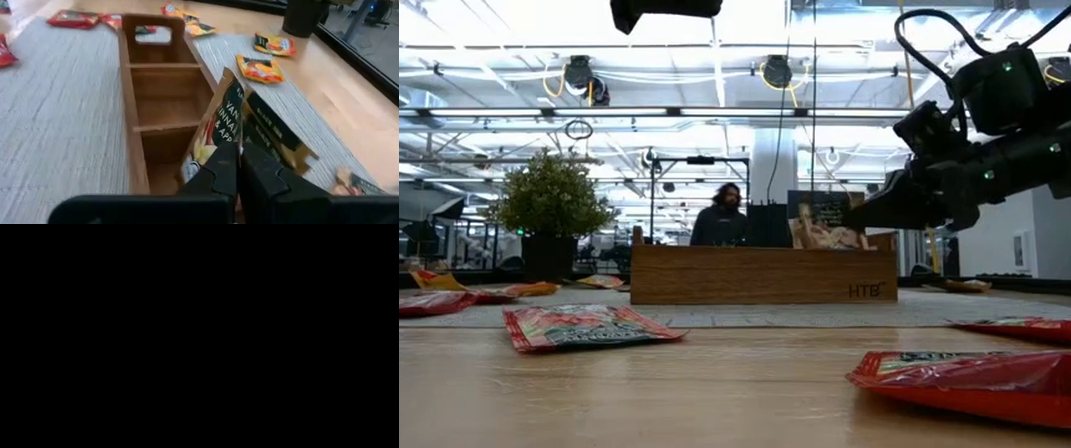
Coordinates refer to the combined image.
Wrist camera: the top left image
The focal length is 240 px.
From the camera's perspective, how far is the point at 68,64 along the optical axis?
0.28 meters

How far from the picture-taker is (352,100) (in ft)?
1.06

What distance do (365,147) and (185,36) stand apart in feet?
0.77

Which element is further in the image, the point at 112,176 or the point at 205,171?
the point at 112,176

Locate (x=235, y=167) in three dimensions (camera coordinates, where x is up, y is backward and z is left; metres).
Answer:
(-0.018, -0.076, -0.012)

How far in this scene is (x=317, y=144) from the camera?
0.787 feet

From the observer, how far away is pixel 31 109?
216 millimetres

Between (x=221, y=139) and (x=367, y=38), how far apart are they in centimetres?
385.6

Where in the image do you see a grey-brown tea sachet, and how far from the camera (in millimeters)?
(222,122), 132 millimeters

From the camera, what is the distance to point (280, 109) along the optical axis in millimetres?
277

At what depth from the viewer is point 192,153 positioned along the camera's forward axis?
0.15 metres

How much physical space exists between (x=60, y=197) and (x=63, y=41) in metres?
0.23

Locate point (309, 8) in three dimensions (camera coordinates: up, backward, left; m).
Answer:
(0.198, -0.433, -0.210)

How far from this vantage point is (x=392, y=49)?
9.422ft

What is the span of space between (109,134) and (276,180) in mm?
175

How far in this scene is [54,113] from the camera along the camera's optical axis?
0.22 m

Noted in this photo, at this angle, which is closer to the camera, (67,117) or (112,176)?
(112,176)
